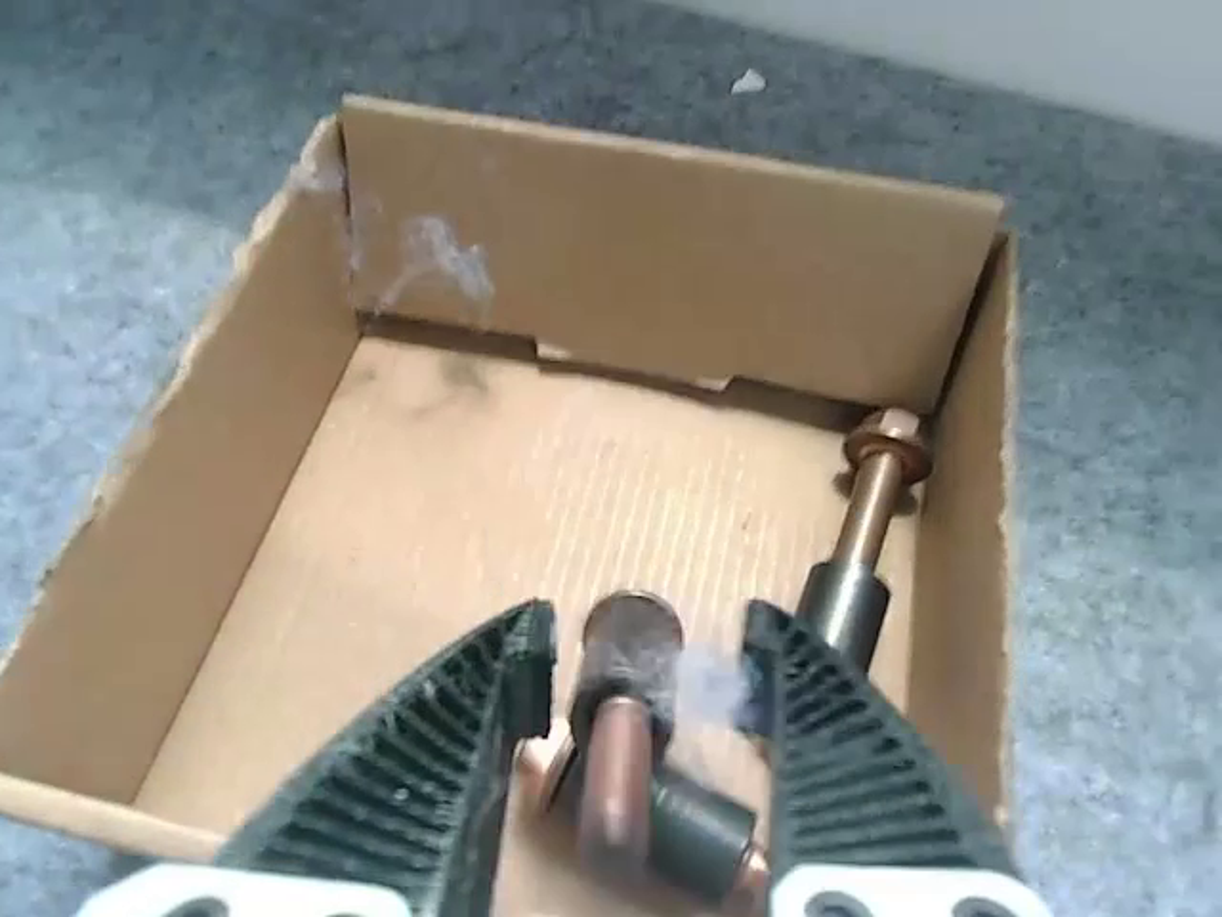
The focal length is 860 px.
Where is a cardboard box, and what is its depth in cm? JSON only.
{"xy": [669, 251], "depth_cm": 19.5}
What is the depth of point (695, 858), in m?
0.15
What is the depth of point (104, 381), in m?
0.22
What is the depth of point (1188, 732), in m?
0.18
